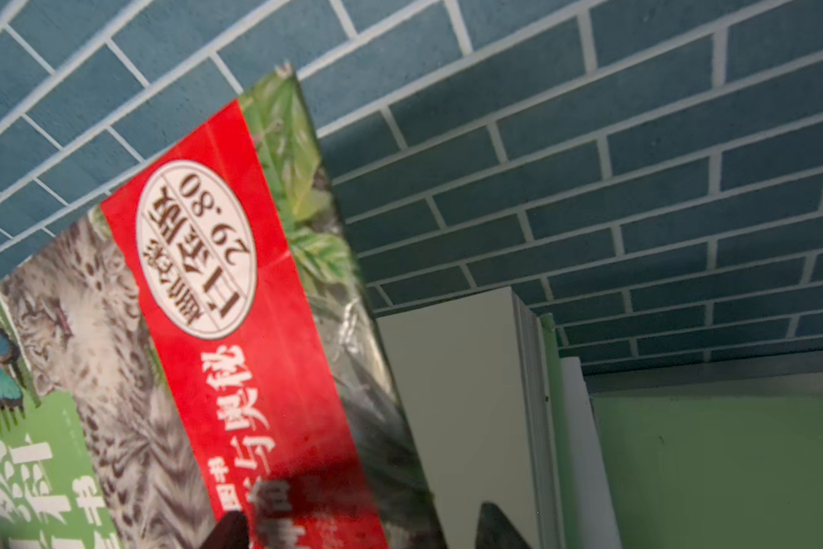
Compared with the fingertips, the round white badge at pixel (193,227) sits off to the side by 1.4 inches left.
In my own camera frame, to point at the round white badge at pixel (193,227) I have to go up.
The round white badge at pixel (193,227) lies ahead of the gripper tips, along the gripper axis, by 1.2 inches.
